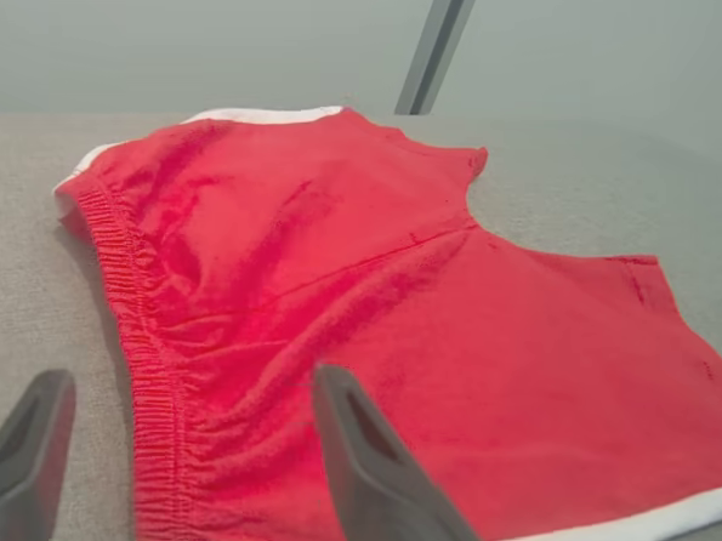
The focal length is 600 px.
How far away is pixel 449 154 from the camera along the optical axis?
0.456 m

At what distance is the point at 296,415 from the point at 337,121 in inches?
12.32

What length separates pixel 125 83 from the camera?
720 millimetres

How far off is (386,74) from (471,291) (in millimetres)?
639

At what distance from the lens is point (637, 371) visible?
32.6cm

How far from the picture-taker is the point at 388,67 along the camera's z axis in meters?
0.896

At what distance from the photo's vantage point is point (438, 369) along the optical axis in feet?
0.904

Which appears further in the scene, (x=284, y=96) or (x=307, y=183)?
(x=284, y=96)

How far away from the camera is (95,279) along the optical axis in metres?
0.260

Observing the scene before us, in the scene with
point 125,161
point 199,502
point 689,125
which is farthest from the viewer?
point 689,125

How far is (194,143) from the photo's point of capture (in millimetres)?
344

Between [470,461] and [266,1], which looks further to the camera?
[266,1]

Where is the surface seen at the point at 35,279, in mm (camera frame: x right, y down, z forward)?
(-146, 2, 249)

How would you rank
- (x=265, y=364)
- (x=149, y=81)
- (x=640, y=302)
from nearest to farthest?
(x=265, y=364) < (x=640, y=302) < (x=149, y=81)

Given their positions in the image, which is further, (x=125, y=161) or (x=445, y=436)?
(x=125, y=161)

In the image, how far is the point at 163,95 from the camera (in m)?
0.752

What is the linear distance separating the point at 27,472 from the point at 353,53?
846 millimetres

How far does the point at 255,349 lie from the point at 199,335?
0.082ft

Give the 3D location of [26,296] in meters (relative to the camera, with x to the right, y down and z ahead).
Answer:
(-0.145, 0.010, 0.239)

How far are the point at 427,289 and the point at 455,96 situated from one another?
2.382ft

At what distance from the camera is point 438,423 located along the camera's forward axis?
0.250 metres

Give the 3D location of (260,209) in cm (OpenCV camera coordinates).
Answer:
(-5.1, -3.1, 30.9)

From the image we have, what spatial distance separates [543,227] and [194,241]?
24.8cm
